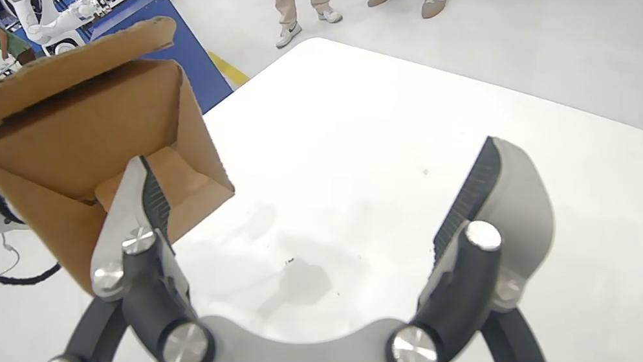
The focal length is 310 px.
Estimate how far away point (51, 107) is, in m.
0.114
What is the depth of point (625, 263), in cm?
25.5
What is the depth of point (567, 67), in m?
1.244
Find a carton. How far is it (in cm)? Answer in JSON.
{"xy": [81, 127], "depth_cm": 12.1}
